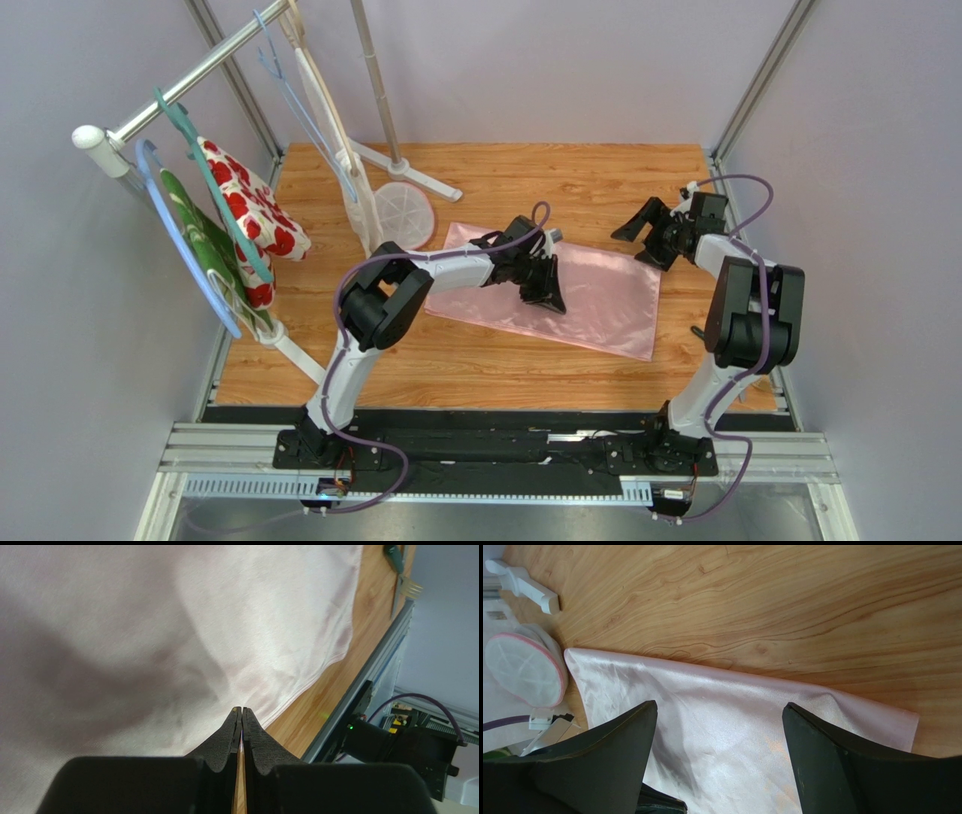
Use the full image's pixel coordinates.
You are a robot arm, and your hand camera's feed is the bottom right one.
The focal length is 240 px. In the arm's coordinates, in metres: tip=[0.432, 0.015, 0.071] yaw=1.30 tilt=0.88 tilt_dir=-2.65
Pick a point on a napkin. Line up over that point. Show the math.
Napkin: pixel (735, 735)
Spot straight below the gripper: (761, 685)
Gap right in the image ≈ -0.029 m
Gap up in the image ≈ -0.057 m
Image right, in the arm's axes = (cos(yaw), sin(yaw)) = (cos(1.30), sin(1.30)) = (0.267, 0.964)
Image up, in the arm's axes = (-sin(yaw), cos(yaw)) = (-0.964, 0.267)
Move = gap right * image right + gap up * image up = -0.029 * (0.267, 0.964) + (-0.057) * (-0.964, 0.267) = (0.047, -0.043) m
New position = tip + move = (0.432, 0.015) + (0.047, -0.043) = (0.479, -0.028) m
Length of the move = sqrt(0.047^2 + (-0.043)^2) = 0.064 m
Lined up already (within 0.02 m)? 0.064 >= 0.02, so no
